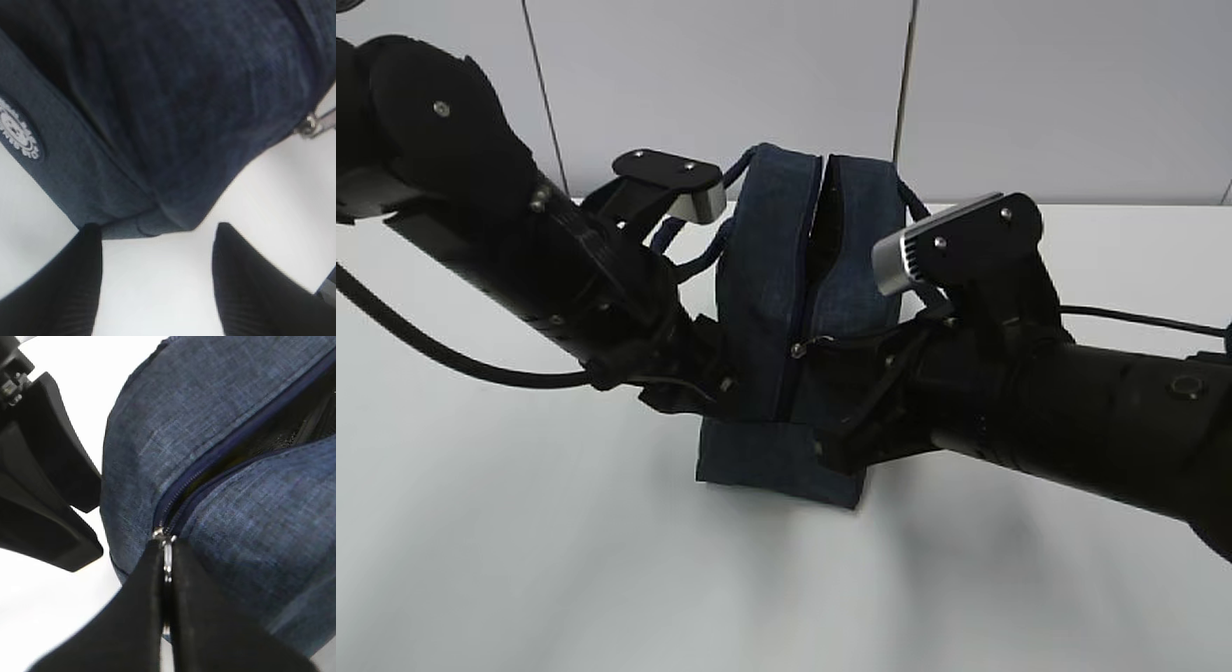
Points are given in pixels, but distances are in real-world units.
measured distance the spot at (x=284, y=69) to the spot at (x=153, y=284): 22 cm.
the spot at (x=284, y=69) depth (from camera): 9 cm.
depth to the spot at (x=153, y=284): 27 cm.
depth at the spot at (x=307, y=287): 31 cm.
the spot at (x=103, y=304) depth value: 26 cm.
